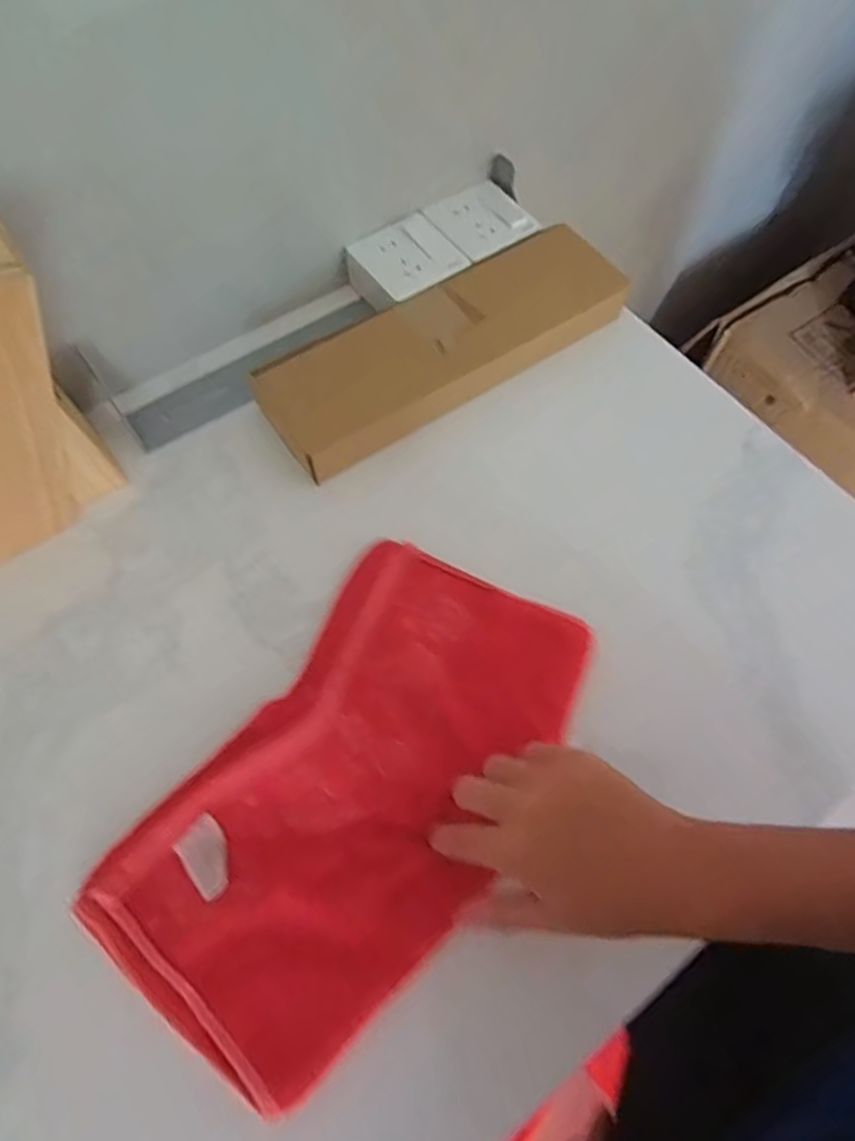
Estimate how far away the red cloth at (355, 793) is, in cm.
40.5
